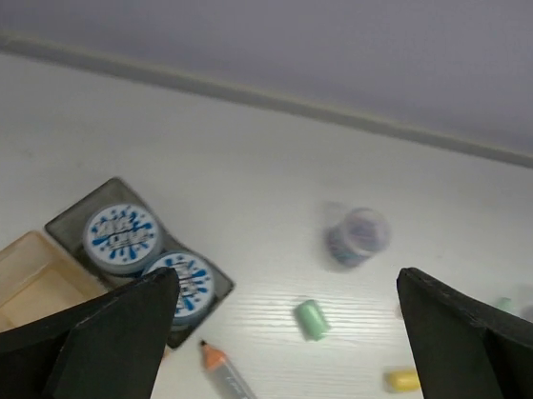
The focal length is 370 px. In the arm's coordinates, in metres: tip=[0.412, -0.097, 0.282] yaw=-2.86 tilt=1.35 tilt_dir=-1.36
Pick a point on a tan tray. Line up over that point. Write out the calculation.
Tan tray: pixel (38, 281)
Going straight down, the gripper lands at: (219, 359)
Error right in the image ≈ -0.182 m
Error up in the image ≈ 0.067 m
Image right, in the arm's axes = (cos(yaw), sin(yaw)) = (cos(-2.86), sin(-2.86)) = (-0.961, -0.278)
Image up, in the arm's axes = (-sin(yaw), cos(yaw)) = (0.278, -0.961)
Move = error right · image right + error up · image up = -0.182 · (-0.961, -0.278) + 0.067 · (0.278, -0.961) = (0.194, -0.014) m
Goal = tip + move = (0.412, -0.097) + (0.194, -0.014) = (0.606, -0.111) m
Distance to move = √(0.194² + (-0.014)²) = 0.195 m
Lined up before the move (within 0.02 m)? 0.195 ≥ 0.02, so no
